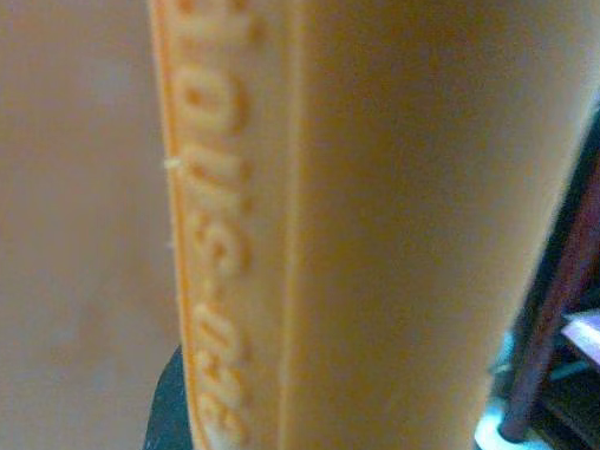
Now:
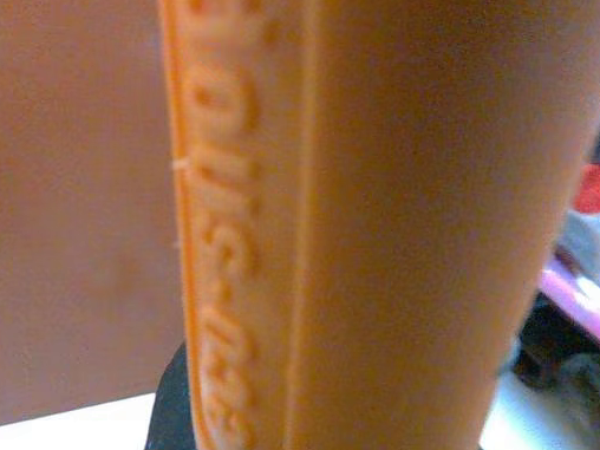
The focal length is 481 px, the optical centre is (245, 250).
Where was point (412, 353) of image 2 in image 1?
moved
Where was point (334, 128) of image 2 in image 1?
moved
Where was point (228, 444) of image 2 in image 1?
moved
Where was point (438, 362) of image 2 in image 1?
moved
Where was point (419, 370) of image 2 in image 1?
moved
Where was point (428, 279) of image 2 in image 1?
moved
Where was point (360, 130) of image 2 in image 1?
moved
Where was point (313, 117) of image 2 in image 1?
moved
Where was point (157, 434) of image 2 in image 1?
on the gripper
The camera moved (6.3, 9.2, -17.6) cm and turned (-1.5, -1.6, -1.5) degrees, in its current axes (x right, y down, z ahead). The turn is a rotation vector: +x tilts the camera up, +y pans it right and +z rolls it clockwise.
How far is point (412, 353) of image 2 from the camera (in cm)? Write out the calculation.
In image 1: it moved, so can't triangulate
Estimated depth ≈ 5.2 cm
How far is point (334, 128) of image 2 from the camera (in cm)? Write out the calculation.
In image 1: it moved, so can't triangulate
Estimated depth ≈ 4.3 cm
